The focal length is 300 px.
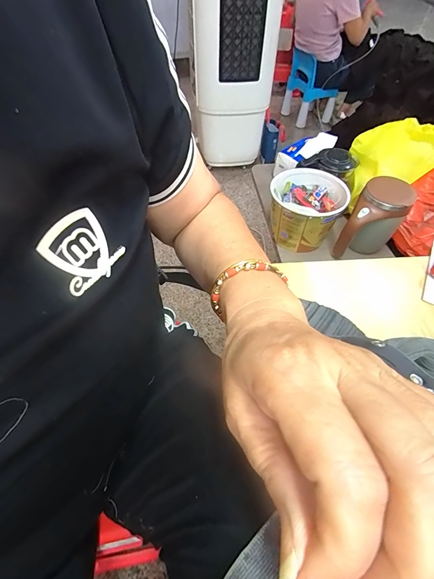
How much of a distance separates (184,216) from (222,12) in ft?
4.152

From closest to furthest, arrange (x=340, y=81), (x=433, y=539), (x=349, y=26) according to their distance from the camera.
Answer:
1. (x=433, y=539)
2. (x=349, y=26)
3. (x=340, y=81)

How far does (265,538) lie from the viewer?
0.122 m

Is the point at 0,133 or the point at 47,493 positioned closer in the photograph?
the point at 0,133

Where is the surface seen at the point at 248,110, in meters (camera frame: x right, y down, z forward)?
(0.146, -0.832, 1.373)

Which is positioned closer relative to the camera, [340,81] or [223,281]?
[223,281]

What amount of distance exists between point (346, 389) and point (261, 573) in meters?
0.083

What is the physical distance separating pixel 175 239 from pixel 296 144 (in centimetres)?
57.8

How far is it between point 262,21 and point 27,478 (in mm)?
1498

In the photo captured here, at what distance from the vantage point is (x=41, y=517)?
22.7cm

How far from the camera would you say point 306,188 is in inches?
23.79

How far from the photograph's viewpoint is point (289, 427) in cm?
9.7

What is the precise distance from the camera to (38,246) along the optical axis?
13.7 cm

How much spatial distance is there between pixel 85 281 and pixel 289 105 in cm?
236.5

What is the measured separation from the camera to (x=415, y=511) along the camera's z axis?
0.249 feet

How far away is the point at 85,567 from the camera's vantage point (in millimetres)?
308

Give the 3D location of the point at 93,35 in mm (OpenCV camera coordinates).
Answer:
(-55, -113, 132)

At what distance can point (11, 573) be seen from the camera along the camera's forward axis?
24.7cm

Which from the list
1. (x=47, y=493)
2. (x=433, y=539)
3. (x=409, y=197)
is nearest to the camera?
(x=433, y=539)

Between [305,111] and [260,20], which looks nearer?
[260,20]

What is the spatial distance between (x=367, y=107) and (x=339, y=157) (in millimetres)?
1149

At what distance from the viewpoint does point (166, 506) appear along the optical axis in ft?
0.623

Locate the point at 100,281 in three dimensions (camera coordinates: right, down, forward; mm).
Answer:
(-64, -5, 162)
